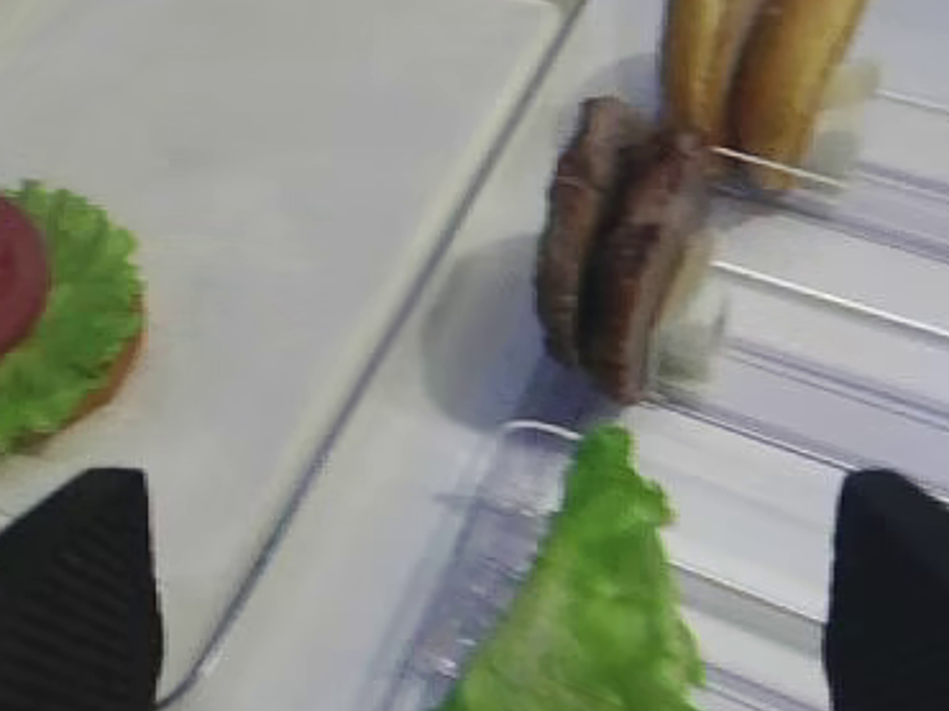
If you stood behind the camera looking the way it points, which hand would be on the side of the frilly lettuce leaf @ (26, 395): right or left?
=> left
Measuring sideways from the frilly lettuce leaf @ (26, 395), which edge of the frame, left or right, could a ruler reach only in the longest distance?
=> right
